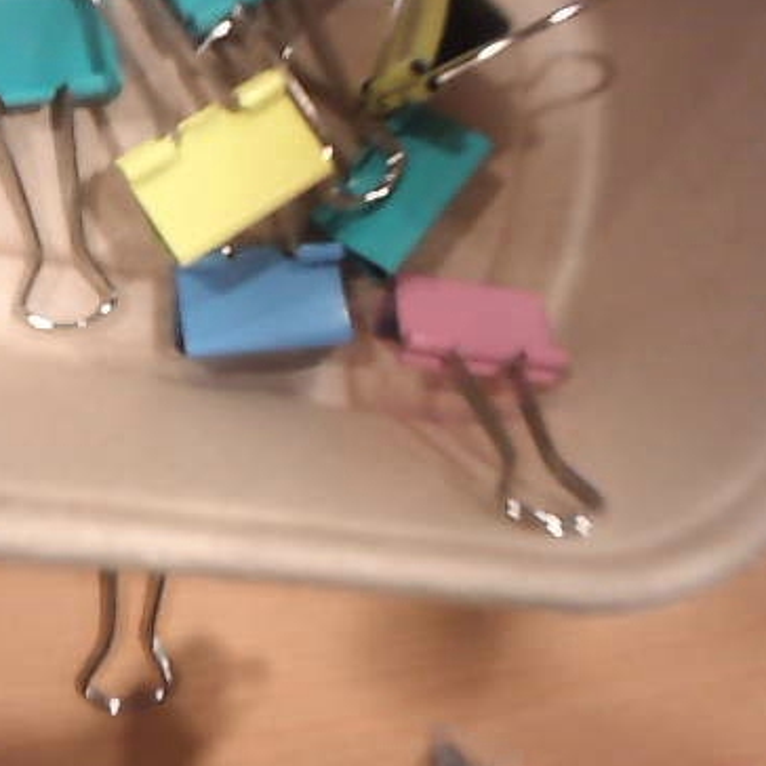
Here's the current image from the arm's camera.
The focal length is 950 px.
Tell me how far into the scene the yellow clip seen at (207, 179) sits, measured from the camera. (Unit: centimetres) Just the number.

12.9

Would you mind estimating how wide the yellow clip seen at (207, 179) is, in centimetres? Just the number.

1.6

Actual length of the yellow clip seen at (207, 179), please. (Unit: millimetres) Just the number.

25

